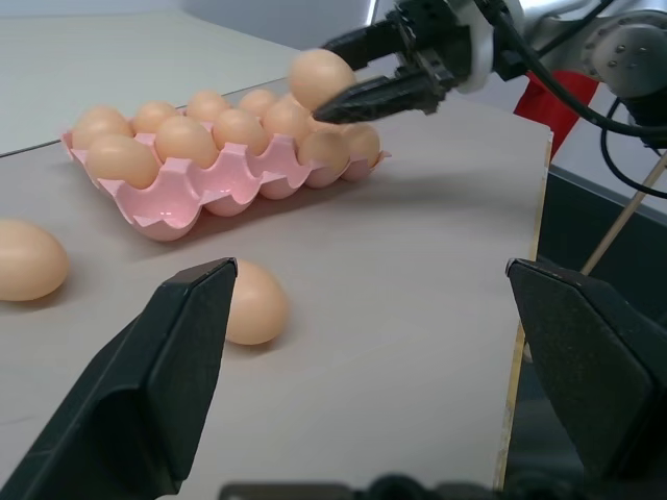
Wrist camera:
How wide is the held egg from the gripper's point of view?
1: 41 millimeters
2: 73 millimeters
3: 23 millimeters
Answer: 1
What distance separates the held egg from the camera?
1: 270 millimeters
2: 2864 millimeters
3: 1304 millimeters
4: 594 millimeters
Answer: 1
